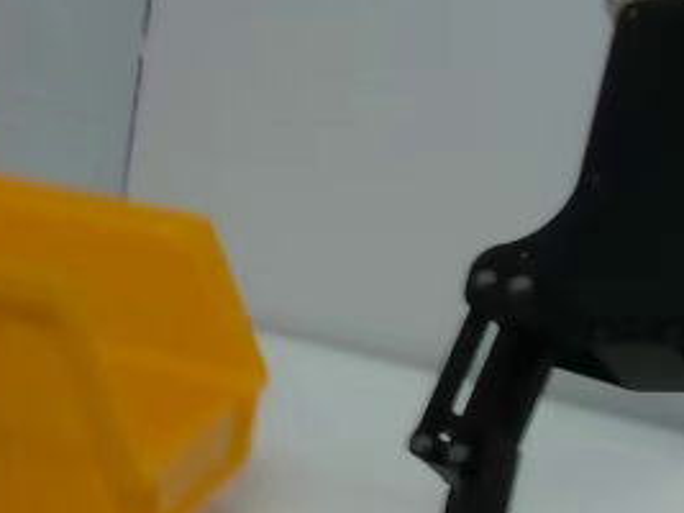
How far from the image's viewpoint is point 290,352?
2.969 feet

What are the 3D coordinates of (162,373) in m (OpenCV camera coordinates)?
(-0.072, 0.047, 0.626)

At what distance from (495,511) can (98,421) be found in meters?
0.144

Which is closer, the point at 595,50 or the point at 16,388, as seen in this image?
the point at 16,388

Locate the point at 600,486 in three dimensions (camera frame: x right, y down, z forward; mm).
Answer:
(121, 108, 751)

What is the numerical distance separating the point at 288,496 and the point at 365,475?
0.053m

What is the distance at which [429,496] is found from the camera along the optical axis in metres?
0.700

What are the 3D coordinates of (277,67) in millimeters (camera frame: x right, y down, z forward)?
(-38, -111, 917)

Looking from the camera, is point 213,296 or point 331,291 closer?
point 213,296

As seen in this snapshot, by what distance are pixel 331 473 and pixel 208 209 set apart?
276 mm

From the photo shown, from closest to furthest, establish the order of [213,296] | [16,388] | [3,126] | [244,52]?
[16,388]
[213,296]
[3,126]
[244,52]

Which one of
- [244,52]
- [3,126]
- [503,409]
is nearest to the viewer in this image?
[503,409]

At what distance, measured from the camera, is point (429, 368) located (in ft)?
2.999

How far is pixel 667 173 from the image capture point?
0.408 meters

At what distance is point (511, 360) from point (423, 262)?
1.595 ft

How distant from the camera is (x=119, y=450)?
50.0 centimetres

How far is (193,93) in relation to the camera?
0.936 m

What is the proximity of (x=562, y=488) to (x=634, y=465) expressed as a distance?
0.217 ft

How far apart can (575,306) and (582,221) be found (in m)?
0.023

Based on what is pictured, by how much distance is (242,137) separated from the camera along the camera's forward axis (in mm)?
931

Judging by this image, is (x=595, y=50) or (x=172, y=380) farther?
(x=595, y=50)

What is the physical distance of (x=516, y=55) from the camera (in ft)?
2.867

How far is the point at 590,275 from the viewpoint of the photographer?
40.6 centimetres
